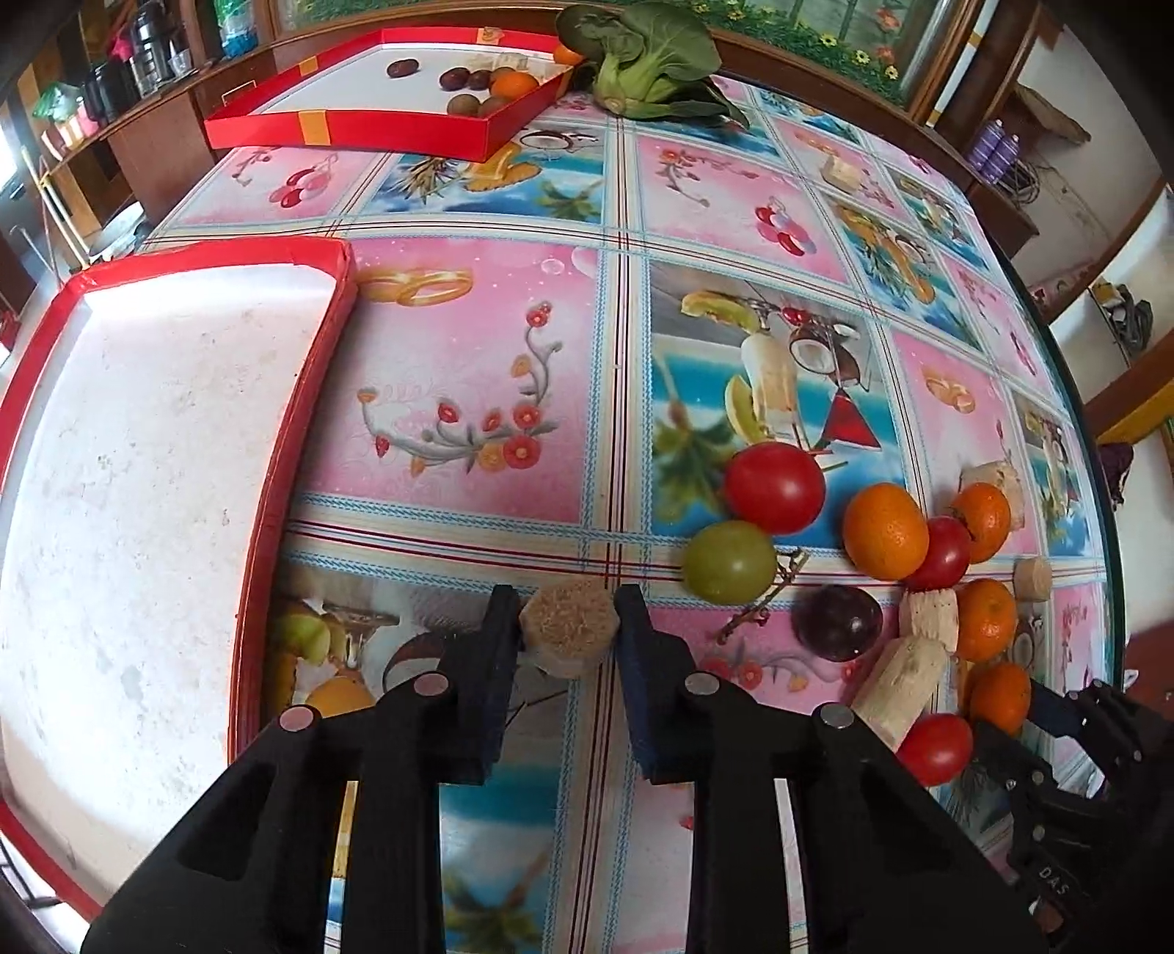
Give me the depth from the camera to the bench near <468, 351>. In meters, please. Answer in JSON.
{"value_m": 0.158}
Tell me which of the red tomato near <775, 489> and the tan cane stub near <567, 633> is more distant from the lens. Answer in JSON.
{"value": "red tomato"}
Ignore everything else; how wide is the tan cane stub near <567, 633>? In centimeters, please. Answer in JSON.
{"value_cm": 2.3}
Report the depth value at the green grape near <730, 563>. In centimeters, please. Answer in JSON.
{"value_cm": 11.7}
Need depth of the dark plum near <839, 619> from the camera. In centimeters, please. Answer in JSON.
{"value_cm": 11.2}
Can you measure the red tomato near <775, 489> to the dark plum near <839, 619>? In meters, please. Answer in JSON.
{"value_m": 0.045}
